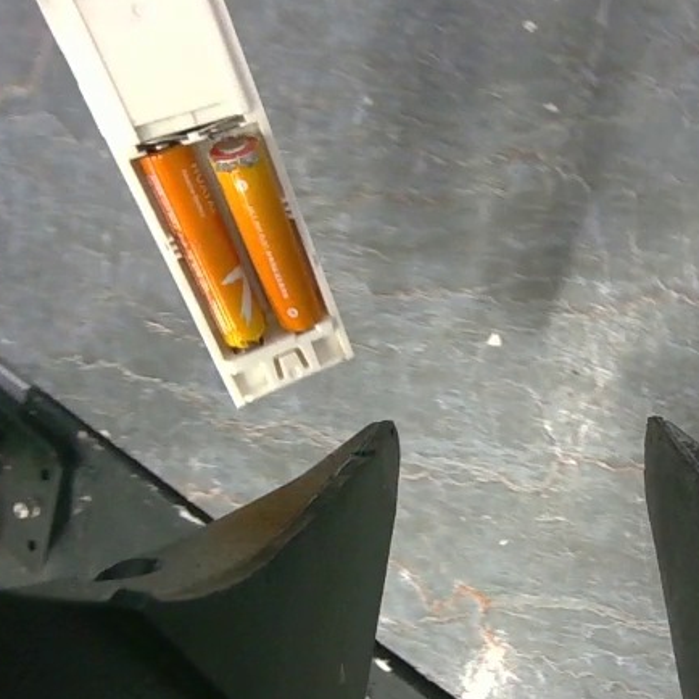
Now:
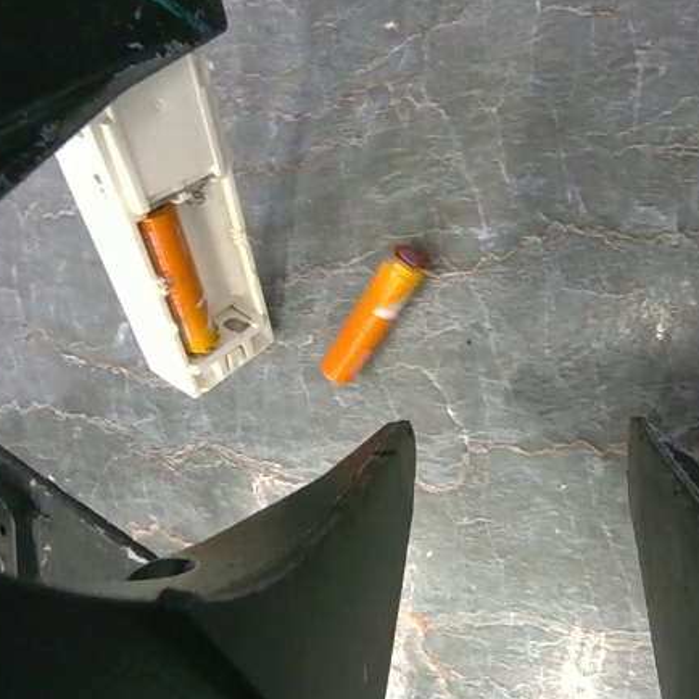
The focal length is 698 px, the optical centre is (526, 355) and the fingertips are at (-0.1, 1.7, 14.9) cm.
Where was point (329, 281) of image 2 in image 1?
[450, 302]
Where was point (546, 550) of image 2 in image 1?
[614, 549]
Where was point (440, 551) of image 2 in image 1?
[514, 541]
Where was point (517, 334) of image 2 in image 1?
[621, 372]
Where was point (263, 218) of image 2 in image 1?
[394, 238]
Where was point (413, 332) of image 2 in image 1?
[524, 356]
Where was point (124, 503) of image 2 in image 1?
[186, 465]
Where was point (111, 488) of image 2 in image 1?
[174, 450]
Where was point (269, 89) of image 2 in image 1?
[423, 133]
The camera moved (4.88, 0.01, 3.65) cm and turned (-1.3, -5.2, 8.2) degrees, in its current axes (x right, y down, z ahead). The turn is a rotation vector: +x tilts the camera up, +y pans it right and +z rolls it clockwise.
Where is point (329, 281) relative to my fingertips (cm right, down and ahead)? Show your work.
In image 1: (450, 302)
Lens distortion: small
Corrected for the turn = (450, 302) rotated by (1.3, 5.2, -8.2) degrees = (505, 293)
Shift in x = 505 - 329 = 176 px
Pixels from centre = 505 - 526 = -21 px
Depth = (focal length * move right - pixels from centre * move ahead) / shift = (698 * 4.88 - (-21) * 3.65) / 176 = (3406.24 - (-76.65)) / 176 = 3482.89 / 176 = 19.8 cm
Right of the camera = (x - centre x) * depth / focal length = (329 - 526) * 19.8 / 698 = -5.6 cm
Down from the camera = (y - centre y) * depth / focal length = (281 - 355) * 19.8 / 698 = -2.1 cm
From the fingertips = (right, down, depth) - fingertips = (-5.6, -2.1, 19.8) - (-0.1, 1.7, 14.9) = (-5.5, -3.8, 4.9) cm
Between the fingers? no
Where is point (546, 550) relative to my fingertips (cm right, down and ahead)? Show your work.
In image 1: (614, 549)
Lens distortion: small
Corrected for the turn = (614, 549) rotated by (1.3, 5.2, -8.2) degrees = (705, 516)
Shift in x = 705 - 546 = 159 px
Pixels from centre = 705 - 526 = 179 px
Depth = (focal length * move right - pixels from centre * move ahead) / shift = (698 * 4.88 - 179 * 3.65) / 159 = (3406.24 - 653.35) / 159 = 2752.89 / 159 = 17.3 cm
Right of the camera = (x - centre x) * depth / focal length = (546 - 526) * 17.3 / 698 = 0.5 cm
Down from the camera = (y - centre y) * depth / focal length = (550 - 355) * 17.3 / 698 = 4.8 cm
From the fingertips = (right, down, depth) - fingertips = (0.5, 4.8, 17.3) - (-0.1, 1.7, 14.9) = (0.6, 3.1, 2.4) cm
Between the fingers? no
